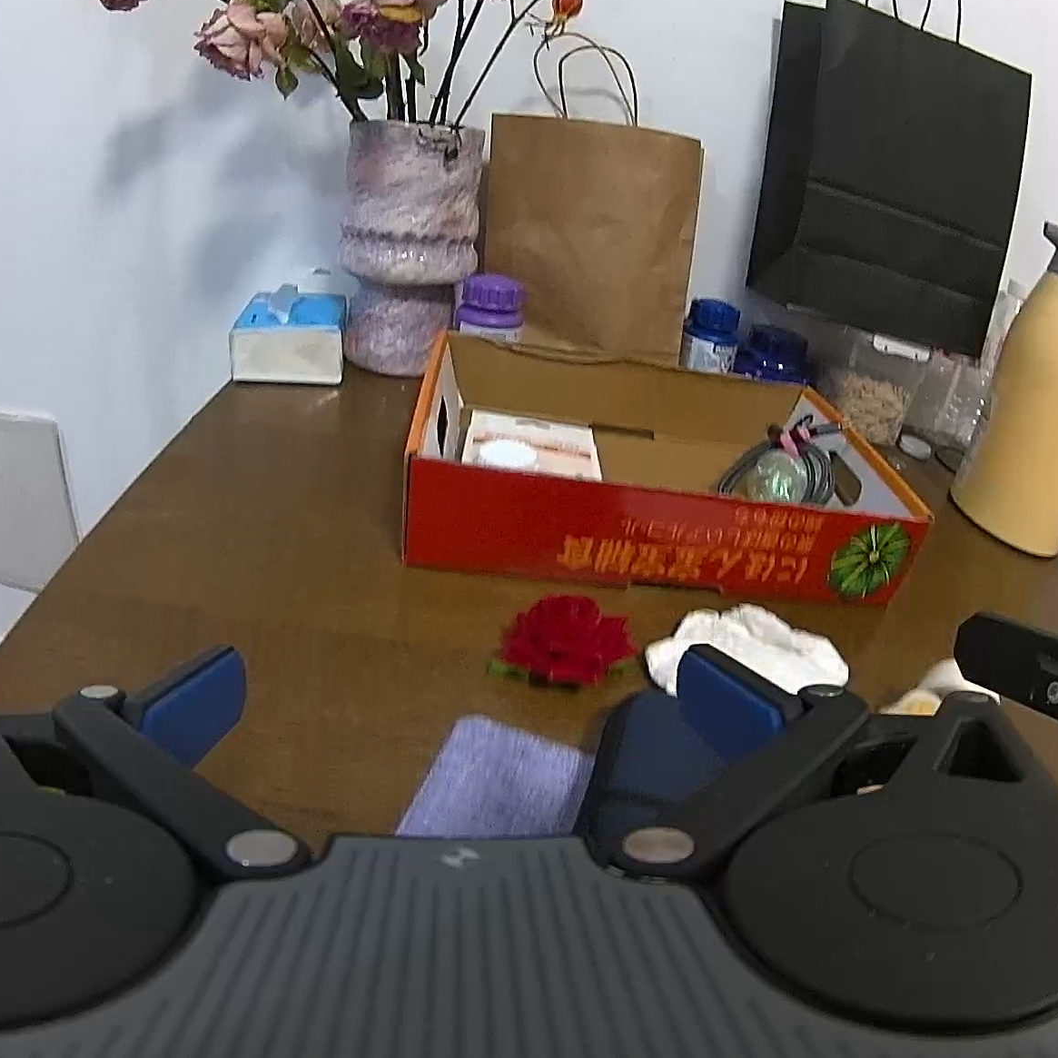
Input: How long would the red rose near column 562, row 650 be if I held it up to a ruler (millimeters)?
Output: Measured end to end, the red rose near column 562, row 650 is approximately 64 millimeters.
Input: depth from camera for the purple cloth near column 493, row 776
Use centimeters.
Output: The purple cloth near column 493, row 776 is at a depth of 25.3 centimeters.
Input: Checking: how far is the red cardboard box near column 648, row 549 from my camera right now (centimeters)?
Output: From the viewpoint of this photo, the red cardboard box near column 648, row 549 is 36.3 centimeters away.
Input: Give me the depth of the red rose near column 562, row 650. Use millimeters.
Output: Measured from the camera, the red rose near column 562, row 650 is 291 millimeters away.
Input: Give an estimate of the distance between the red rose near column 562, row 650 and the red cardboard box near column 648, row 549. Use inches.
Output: From the red rose near column 562, row 650 to the red cardboard box near column 648, row 549 it is 3.9 inches.
